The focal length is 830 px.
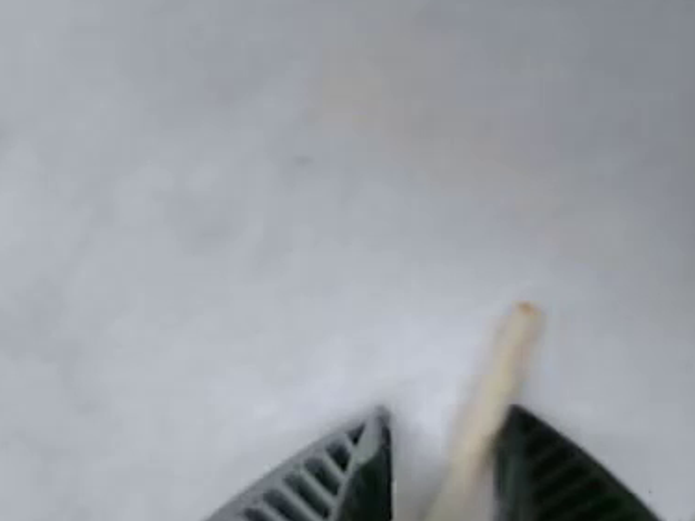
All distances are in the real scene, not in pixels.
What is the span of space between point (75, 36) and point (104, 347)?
0.128ft

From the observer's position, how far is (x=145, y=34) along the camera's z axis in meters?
0.09

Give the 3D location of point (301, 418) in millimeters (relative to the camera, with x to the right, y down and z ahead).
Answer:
(-6, 22, 116)

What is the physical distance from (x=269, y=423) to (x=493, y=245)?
0.04 m

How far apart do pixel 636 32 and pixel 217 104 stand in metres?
0.05

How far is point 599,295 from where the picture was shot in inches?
4.20

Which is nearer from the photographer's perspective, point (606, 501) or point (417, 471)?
point (606, 501)

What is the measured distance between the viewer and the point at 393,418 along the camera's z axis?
0.12 meters

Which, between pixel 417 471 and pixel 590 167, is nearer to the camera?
pixel 590 167

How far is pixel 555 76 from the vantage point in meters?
0.09

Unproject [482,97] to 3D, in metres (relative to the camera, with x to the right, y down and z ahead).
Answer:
(0.015, -0.019, 0.095)

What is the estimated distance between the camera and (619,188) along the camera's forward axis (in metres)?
0.10

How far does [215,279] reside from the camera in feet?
0.35

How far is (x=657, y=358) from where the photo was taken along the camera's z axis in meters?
0.11

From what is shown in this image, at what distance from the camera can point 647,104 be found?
9.5 centimetres

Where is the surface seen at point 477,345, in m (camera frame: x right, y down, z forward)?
(0.017, 0.011, 0.110)

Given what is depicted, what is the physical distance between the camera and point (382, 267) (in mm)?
105

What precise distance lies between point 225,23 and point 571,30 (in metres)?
0.04

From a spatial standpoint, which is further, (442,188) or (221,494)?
(221,494)

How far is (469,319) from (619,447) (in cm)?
3.2
